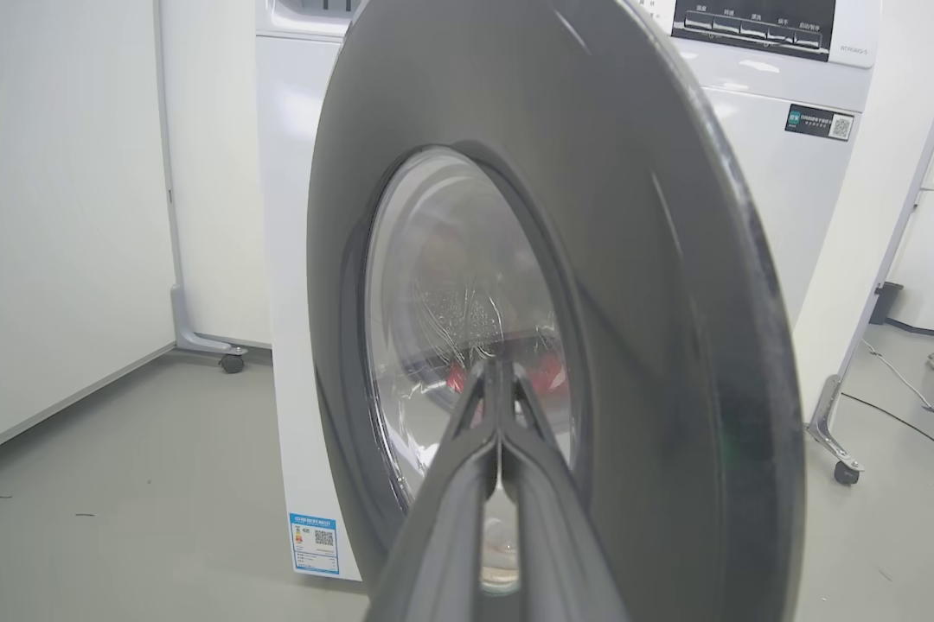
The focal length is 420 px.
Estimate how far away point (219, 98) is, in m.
0.89
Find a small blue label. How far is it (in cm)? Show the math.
Pixel: (310, 529)
Endpoints: (292, 545), (336, 542)
Span in the image = sqrt((336 - 292)^2 + (545 - 542)^2) = 44 px
True span: about 6.3 cm
Distance = focal length * true span / span in the image = 420 * 6.3 / 44 = 60.1 cm
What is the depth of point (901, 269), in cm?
238.6
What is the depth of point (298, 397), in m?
0.50
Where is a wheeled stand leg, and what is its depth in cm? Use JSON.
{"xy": [848, 467], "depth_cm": 96.4}
